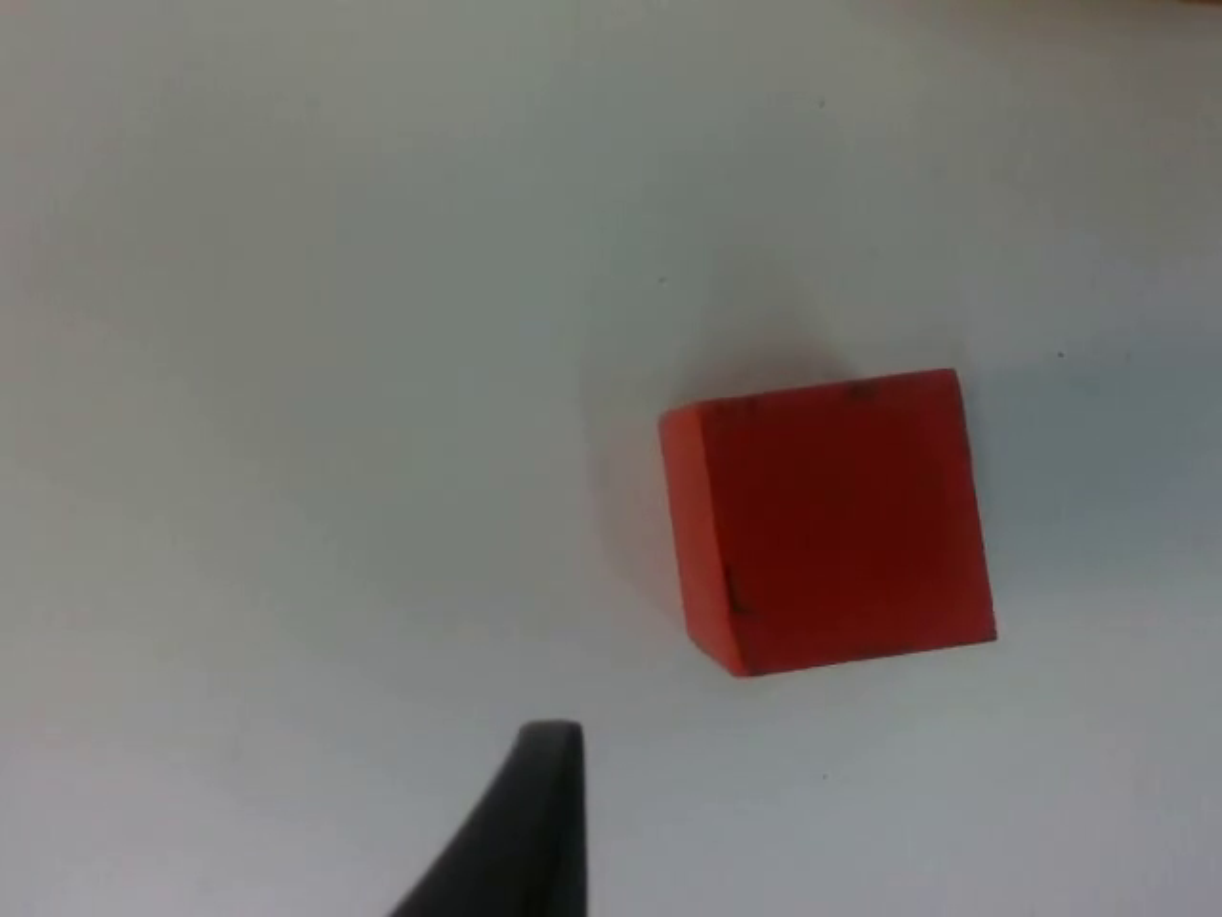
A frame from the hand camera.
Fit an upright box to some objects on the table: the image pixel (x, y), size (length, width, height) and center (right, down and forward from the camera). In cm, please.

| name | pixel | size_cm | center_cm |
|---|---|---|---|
| red cube | [829, 524] | [5.0, 4.8, 5.1] | [3.8, 1.2, 23.1] |

